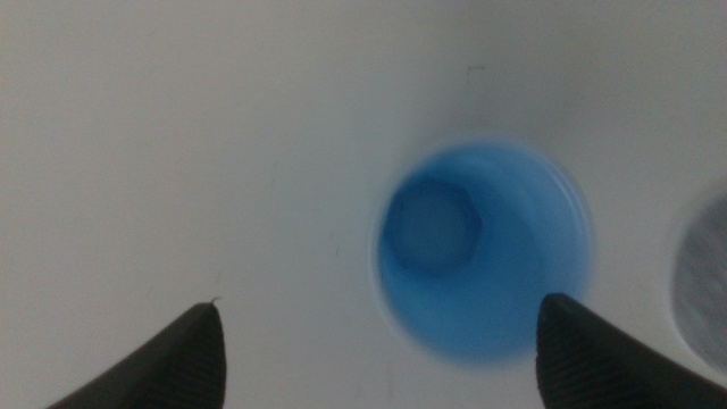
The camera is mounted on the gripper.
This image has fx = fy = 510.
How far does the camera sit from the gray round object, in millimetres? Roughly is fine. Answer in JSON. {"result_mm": 241}
